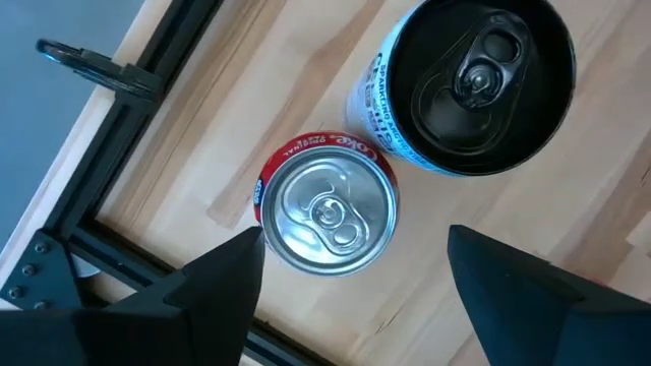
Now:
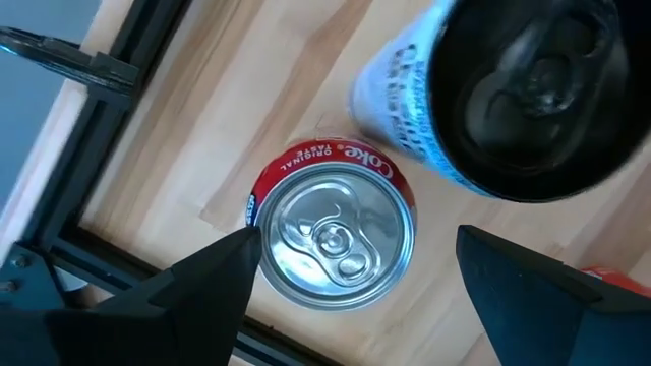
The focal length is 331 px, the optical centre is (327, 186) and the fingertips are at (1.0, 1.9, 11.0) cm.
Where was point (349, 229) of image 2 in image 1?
[341, 203]
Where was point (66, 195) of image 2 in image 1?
[88, 187]
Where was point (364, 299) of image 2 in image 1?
[356, 266]
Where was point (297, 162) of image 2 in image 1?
[297, 148]
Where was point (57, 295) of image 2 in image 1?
[72, 280]
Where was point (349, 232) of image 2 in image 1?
[342, 206]
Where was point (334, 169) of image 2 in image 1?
[328, 153]
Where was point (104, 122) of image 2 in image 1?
[127, 124]
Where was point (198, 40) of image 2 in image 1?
[214, 55]
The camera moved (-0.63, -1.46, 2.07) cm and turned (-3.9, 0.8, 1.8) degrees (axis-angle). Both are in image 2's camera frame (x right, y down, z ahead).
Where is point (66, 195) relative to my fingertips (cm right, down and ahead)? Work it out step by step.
Match in image 1: (88, 187)
Lens distortion: small
Without the rotation = (88, 187) rotated by (3.9, -0.8, -1.8) degrees = (80, 172)
Parallax in y = 172 - 195 = -23 px
Pixels from centre = 172 - 186 = -14 px
Depth = (focal length · move down - pixels from centre · move ahead) / parallax = (331 · (-1.46) - (-14) · 2.07) / (-23) = (-483.26 - (-28.98)) / (-23) = -454.28 / (-23) = 19.8 cm
Right of the camera ≈ -15.9 cm
Down from the camera ≈ 0.6 cm
Offset = (right, down, depth) - fingertips = (-15.9, 0.6, 19.8) - (1.0, 1.9, 11.0) = (-16.9, -1.3, 8.8) cm
Is that point where the fingertips would close? no
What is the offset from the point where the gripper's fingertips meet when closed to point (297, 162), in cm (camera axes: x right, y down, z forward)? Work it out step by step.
Match in image 1: (297, 148)
Lens distortion: small
Without the rotation = (297, 148) rotated by (3.9, -0.8, -1.8) degrees = (290, 126)
Parallax in y = 126 - 162 = -36 px
Pixels from centre = 126 - 186 = -60 px
Depth = (focal length · move down - pixels from centre · move ahead) / parallax = (331 · (-1.46) - (-60) · 2.07) / (-36) = (-483.26 - (-124.2)) / (-36) = -359.06 / (-36) = 10.0 cm
Right of the camera = (x - centre x) · depth / focal length = (297 - 327) · 10.0 / 331 = -0.9 cm
Down from the camera = (y - centre y) · depth / focal length = (162 - 186) · 10.0 / 331 = -0.7 cm
Offset = (right, down, depth) - fingertips = (-0.9, -0.7, 10.0) - (1.0, 1.9, 11.0) = (-1.9, -2.6, -1.0) cm
Is that point where the fingertips would close? no
